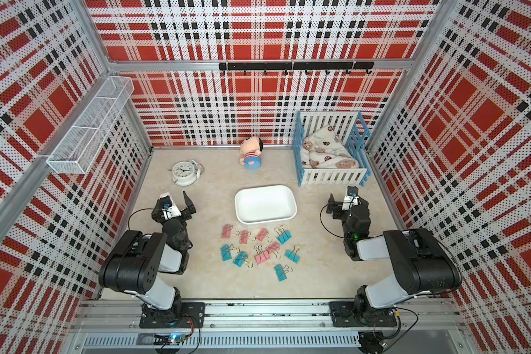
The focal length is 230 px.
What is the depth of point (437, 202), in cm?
83.3
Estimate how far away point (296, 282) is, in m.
0.82
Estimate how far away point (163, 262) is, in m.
0.58
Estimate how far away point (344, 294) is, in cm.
80.8
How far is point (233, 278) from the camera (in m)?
0.83
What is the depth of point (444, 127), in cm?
79.7
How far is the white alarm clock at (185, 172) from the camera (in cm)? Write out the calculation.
Opposite edges: (174, 183), (196, 161)
True span ≈ 14.4 cm
Span in pixels = √((196 − 174)² + (183 − 161)²) = 31 px
Distance from the camera = focal length × true span ÷ span in pixels = 230 × 14.4 ÷ 31 = 106.8 cm
